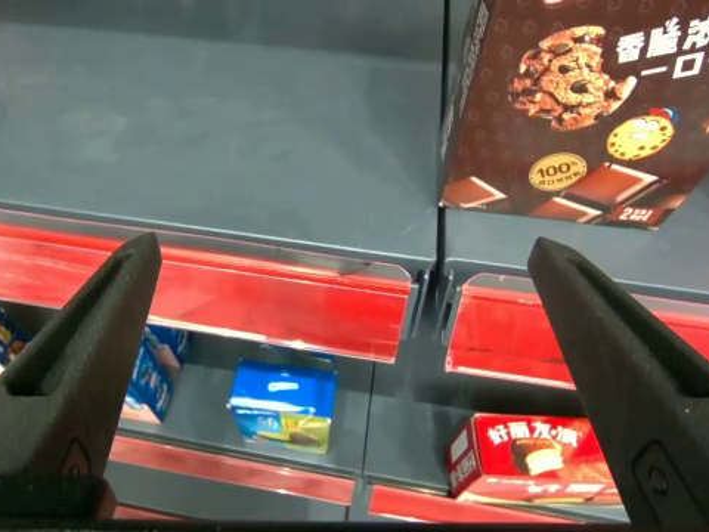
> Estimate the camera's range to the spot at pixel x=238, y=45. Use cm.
27.6 centimetres
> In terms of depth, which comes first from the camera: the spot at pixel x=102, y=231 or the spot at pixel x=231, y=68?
The spot at pixel x=102, y=231
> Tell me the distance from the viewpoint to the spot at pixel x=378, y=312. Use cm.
20.4 centimetres
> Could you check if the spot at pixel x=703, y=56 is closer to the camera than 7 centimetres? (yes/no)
No
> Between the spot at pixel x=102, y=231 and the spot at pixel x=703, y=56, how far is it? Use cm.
22.5 centimetres
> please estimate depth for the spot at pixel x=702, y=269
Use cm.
20.1 centimetres
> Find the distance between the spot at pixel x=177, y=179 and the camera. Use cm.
21.7 centimetres
